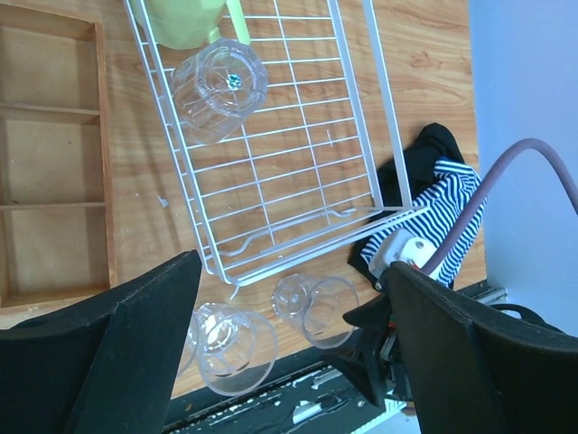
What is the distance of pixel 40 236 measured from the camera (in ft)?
1.09

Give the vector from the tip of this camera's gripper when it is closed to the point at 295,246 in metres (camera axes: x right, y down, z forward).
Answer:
(0.002, 0.018, 0.339)

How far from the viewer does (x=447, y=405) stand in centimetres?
8.9

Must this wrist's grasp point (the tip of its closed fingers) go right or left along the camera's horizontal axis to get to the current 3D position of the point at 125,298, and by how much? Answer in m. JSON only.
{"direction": "left", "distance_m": 0.044}

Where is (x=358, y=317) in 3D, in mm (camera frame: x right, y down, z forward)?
(70, 106, 383)

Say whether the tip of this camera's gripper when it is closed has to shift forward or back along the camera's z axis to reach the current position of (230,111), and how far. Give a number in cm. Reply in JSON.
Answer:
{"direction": "forward", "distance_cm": 14.9}

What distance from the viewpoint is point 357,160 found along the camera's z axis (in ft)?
1.78

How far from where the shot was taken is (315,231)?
1.657 feet

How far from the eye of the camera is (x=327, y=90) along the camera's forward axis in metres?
0.51

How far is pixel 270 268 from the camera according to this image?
326 mm

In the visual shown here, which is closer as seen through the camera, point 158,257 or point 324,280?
point 158,257

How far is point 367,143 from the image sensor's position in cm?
48.1

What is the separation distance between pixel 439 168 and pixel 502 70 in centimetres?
32.3

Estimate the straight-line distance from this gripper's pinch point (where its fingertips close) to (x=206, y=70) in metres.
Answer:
0.21

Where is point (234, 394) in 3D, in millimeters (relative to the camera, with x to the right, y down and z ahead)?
(-59, 172, 346)

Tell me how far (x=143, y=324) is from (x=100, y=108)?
29.3 centimetres

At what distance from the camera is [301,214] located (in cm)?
49.2

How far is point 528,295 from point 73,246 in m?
0.82

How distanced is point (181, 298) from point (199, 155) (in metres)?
0.32

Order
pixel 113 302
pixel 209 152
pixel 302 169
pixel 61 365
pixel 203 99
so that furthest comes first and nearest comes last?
pixel 302 169, pixel 209 152, pixel 203 99, pixel 113 302, pixel 61 365

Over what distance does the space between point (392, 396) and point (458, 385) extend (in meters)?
0.27

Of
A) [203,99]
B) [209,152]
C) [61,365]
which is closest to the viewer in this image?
[61,365]

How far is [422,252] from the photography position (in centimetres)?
26.7

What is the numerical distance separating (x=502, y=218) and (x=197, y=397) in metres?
0.69

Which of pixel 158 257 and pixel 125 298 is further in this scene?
pixel 158 257

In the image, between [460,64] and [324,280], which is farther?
[460,64]

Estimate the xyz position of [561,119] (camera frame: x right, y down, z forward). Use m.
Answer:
(0.491, -0.185, 0.641)
